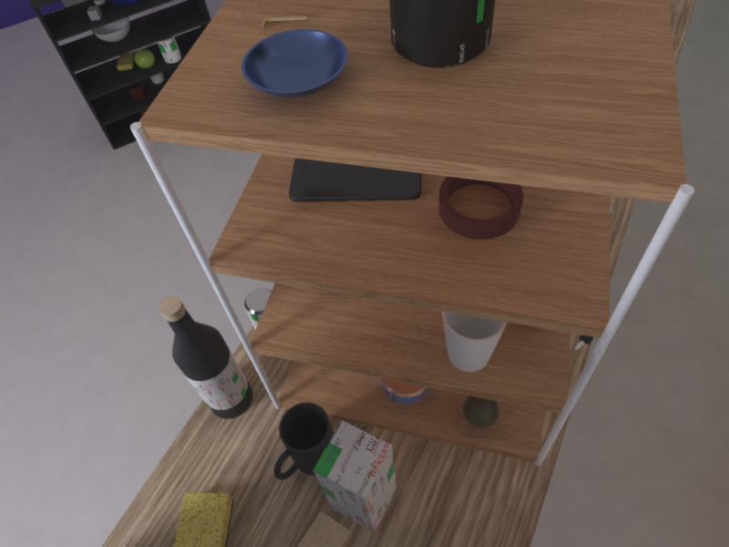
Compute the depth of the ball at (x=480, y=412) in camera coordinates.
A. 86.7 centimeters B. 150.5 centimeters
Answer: A
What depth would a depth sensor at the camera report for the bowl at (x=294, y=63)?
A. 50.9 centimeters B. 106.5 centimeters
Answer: A
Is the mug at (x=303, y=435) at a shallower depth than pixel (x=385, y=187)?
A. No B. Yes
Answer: A
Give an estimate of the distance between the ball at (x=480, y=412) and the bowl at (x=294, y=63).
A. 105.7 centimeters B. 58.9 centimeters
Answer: B
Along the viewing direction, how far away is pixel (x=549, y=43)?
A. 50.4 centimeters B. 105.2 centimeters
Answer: A
